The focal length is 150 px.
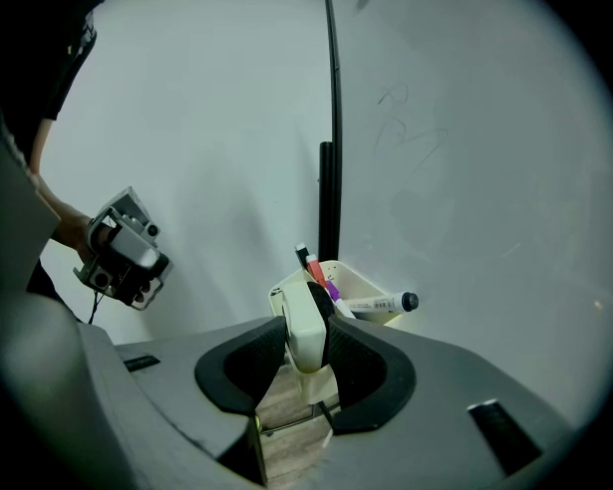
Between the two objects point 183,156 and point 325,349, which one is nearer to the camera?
point 325,349

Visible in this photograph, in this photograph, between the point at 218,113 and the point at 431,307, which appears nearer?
the point at 431,307

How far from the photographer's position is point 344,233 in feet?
0.621

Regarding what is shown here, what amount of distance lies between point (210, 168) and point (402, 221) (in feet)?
2.005

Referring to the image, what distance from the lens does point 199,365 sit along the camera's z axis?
0.141 feet

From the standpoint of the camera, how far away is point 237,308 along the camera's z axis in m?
0.650

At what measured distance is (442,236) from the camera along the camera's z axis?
80mm

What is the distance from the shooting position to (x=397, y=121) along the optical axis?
0.299 ft

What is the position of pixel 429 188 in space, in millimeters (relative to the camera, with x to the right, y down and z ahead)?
(85, -39, 84)

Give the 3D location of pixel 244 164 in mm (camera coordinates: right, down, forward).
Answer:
(-236, -304, 510)

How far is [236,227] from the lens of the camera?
56.3cm

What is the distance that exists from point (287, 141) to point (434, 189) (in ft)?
2.087

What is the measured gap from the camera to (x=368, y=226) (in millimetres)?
148

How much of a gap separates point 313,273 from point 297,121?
2.226ft

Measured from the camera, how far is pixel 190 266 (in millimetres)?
516

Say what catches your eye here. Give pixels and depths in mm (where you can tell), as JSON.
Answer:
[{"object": "whiteboard", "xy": [468, 167]}, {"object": "eraser", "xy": [300, 326], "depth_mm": 97}]

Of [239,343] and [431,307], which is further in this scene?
[431,307]

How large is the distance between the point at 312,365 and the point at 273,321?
0.050 meters
